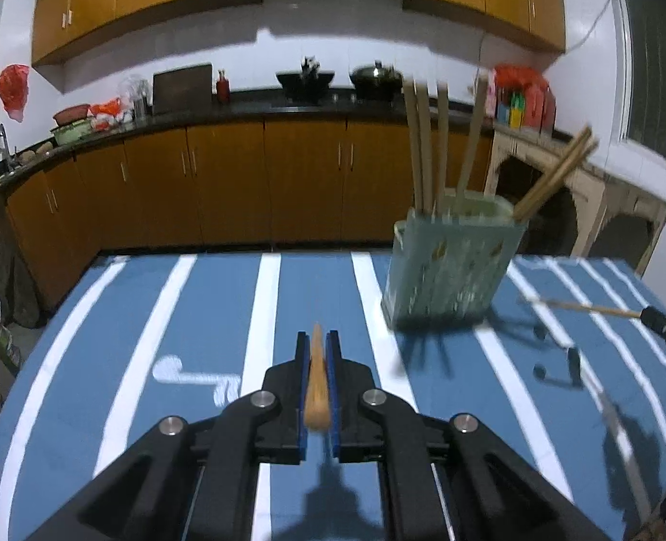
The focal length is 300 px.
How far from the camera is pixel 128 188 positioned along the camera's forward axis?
49.95 inches

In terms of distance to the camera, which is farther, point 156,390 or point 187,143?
point 187,143

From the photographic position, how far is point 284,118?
119.3 cm

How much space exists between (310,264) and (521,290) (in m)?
0.331

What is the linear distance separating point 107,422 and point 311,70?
150.1 cm

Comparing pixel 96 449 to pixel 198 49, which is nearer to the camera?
pixel 96 449

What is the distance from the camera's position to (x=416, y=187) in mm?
213

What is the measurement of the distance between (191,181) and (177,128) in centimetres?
28.5

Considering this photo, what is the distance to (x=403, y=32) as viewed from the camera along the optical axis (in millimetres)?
1394

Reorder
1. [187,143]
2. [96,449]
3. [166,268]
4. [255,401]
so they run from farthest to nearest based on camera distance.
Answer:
1. [187,143]
2. [166,268]
3. [96,449]
4. [255,401]

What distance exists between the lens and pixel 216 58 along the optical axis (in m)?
1.389

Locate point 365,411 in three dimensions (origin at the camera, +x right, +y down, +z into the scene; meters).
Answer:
(0.010, 0.041, 0.078)

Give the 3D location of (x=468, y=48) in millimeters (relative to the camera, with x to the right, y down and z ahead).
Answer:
(957, -1512, 1444)

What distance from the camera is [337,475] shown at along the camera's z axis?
0.190 m

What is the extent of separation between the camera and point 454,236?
9.80 inches

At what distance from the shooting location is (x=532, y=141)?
3.140 ft

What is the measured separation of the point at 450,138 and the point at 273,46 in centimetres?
118.4

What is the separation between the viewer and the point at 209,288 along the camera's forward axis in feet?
1.193

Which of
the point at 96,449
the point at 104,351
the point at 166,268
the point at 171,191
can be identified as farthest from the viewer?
the point at 171,191

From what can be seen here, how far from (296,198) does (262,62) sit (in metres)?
0.947

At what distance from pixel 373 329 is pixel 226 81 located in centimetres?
179.1

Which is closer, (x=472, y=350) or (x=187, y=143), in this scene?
(x=472, y=350)

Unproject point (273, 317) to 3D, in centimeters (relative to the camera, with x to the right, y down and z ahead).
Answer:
(-6.8, 5.4, 33.1)
